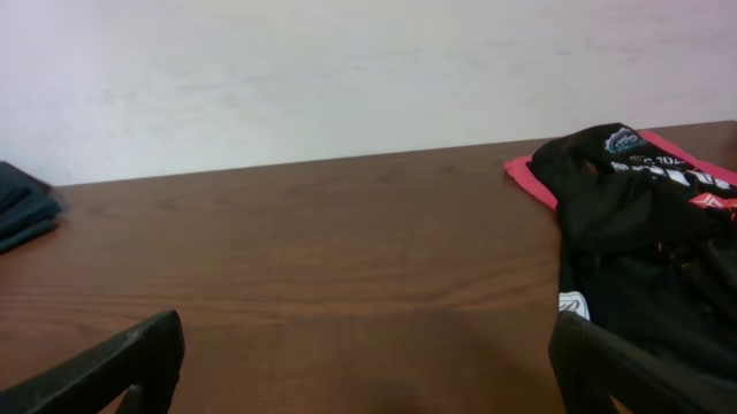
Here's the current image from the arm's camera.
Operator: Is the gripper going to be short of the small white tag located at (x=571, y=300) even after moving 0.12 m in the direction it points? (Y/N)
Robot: Y.
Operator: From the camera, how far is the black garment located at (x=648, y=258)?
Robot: 0.319 m.
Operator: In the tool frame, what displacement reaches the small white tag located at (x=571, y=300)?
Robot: Right: 0.166 m, down: 0.123 m, forward: 0.170 m.
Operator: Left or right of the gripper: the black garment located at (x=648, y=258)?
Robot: Right.
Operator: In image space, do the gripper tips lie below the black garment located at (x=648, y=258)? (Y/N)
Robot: Y.
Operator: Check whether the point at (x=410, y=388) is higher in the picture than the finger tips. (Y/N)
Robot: N.
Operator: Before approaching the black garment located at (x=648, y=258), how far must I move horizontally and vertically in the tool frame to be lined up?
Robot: Right: 0.244 m, down: 0.103 m.
